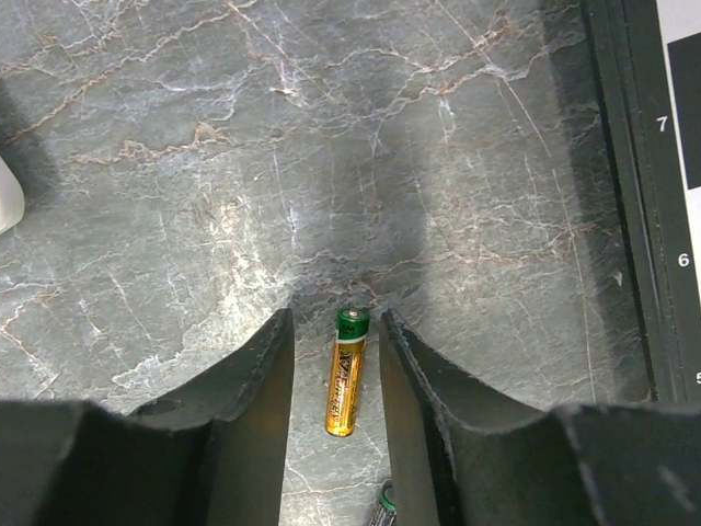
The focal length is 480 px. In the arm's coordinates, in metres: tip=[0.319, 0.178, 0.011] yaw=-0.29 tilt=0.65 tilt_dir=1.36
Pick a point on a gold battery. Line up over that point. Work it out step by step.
Gold battery: pixel (352, 317)
Going straight down, the gripper lands at: (336, 316)
Offset right in the picture ≈ 0.004 m
Offset up in the picture ≈ -0.001 m
Picture right, in the arm's axes = (cos(yaw), sin(yaw)) = (cos(-0.29), sin(-0.29)) = (0.958, -0.286)
Picture up, in the arm's axes = (-sin(yaw), cos(yaw)) = (0.286, 0.958)
Move = offset right × picture right + offset up × picture up = 0.004 × (0.958, -0.286) + (-0.001) × (0.286, 0.958) = (0.004, -0.002) m
Target = tip + move = (0.319, 0.178) + (0.004, -0.002) = (0.323, 0.176) m
Length of the move = √(0.004² + (-0.002)²) = 0.004 m
Lined up to begin with (within 0.02 m)? 0.004 < 0.02, so yes
